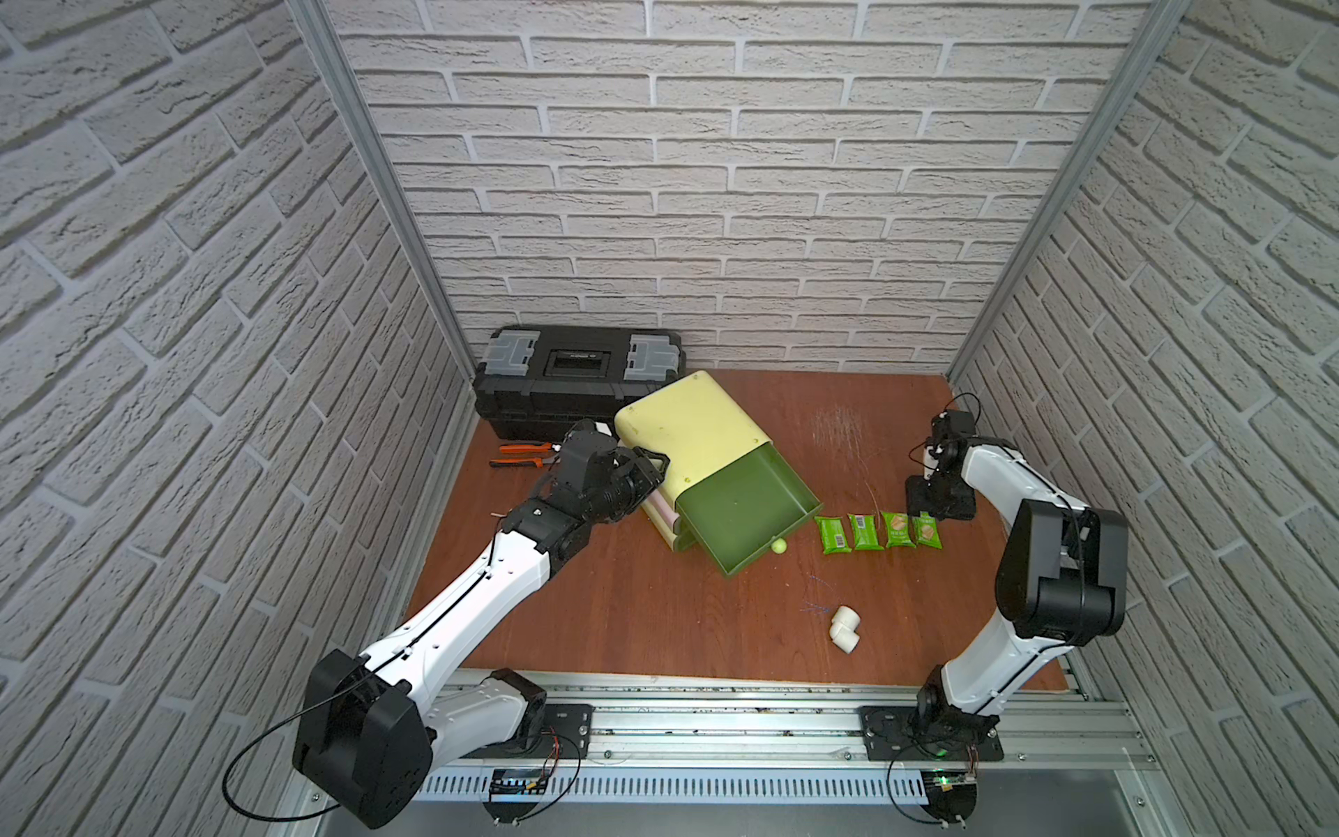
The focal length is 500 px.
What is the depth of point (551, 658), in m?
0.83
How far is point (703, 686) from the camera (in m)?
0.83
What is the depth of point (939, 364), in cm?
123.9
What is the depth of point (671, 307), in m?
1.12
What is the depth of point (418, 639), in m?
0.44
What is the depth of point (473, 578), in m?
0.50
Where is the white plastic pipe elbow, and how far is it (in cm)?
(845, 622), 83.6 cm
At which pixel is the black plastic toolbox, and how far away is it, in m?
(530, 383), 0.972 m
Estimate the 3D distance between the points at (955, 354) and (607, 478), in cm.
98.1
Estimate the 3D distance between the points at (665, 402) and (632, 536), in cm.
27.2
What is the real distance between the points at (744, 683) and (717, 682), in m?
0.04
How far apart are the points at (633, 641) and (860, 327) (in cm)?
82.7
